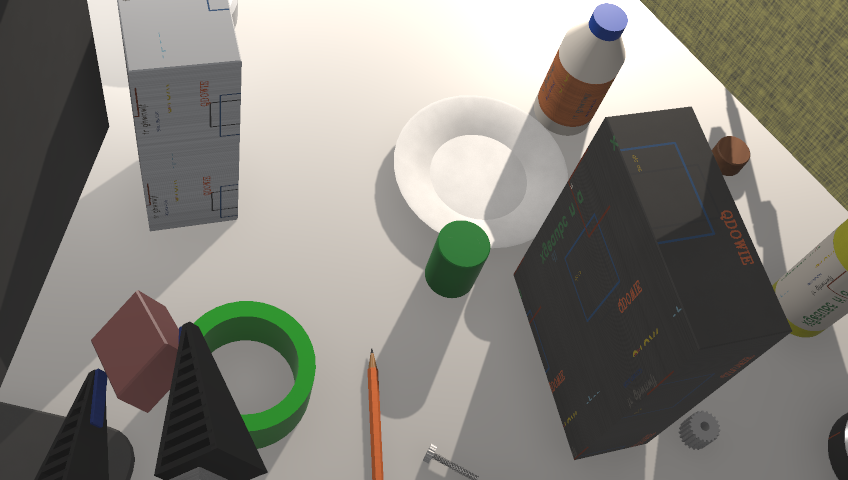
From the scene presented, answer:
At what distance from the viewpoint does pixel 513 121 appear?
913 millimetres

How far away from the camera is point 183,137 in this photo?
0.70 meters

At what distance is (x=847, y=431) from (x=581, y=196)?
1.032ft

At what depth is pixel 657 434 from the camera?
2.550ft

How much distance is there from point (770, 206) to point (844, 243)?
16.5 centimetres

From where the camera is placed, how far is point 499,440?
0.78 meters

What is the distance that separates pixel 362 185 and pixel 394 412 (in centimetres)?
20.7

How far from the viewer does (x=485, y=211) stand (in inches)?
34.36

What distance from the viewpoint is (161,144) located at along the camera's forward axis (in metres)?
0.70

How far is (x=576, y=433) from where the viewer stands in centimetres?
77.0

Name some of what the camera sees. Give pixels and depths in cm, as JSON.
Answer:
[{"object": "box", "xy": [184, 107], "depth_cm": 67.3}, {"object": "block", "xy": [139, 351], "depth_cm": 44.3}]

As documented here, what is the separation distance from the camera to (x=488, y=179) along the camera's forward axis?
35.01 inches

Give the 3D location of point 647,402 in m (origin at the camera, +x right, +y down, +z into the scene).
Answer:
(0.150, 0.109, 0.666)

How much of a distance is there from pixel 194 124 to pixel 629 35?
50.0 centimetres

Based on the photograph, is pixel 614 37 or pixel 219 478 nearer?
pixel 219 478

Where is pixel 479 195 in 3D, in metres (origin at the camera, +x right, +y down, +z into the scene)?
(0.049, -0.039, 0.880)

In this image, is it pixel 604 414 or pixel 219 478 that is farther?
pixel 604 414

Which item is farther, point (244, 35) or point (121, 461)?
point (244, 35)
